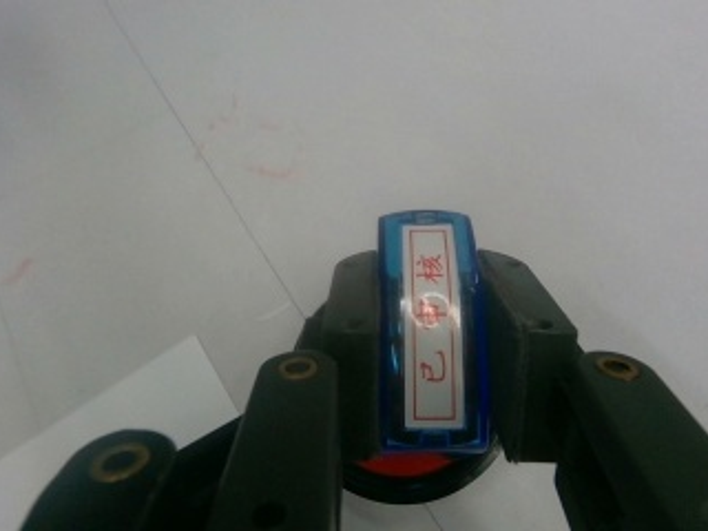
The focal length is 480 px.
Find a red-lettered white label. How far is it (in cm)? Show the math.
Location: (428, 251)
Edges: (431, 226), (435, 427)
Span in the image = √((435 - 431)² + (427 - 226)²) = 201 px
True span ≈ 3.9 cm
Distance from the camera = focal length · true span / span in the image = 480 · 3.9 / 201 = 9.3 cm
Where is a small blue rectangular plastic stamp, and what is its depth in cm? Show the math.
Location: (434, 379)
Edges: (432, 211), (435, 449)
Span in the image = √((435 - 432)² + (449 - 211)²) = 238 px
True span ≈ 4.8 cm
Distance from the camera = focal length · true span / span in the image = 480 · 4.8 / 238 = 9.7 cm
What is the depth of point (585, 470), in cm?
6.8
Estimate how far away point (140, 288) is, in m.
0.176
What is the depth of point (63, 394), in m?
0.161
